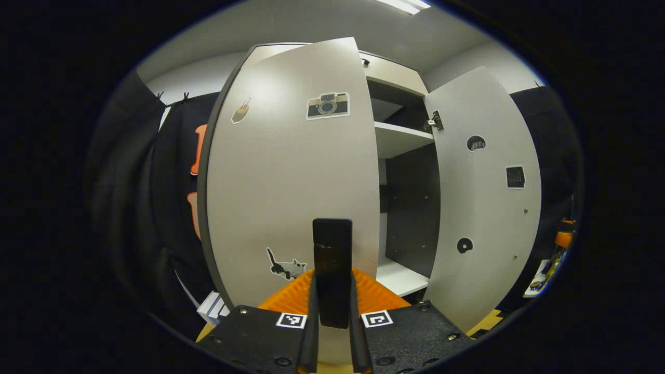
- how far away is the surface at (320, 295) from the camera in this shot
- about 8.1 cm
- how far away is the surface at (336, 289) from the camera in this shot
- about 8.3 cm
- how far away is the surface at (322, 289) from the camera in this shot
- about 8.3 cm
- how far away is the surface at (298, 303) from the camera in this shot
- about 6.1 cm
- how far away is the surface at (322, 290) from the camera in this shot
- about 8.3 cm
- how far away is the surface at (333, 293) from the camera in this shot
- about 8.2 cm
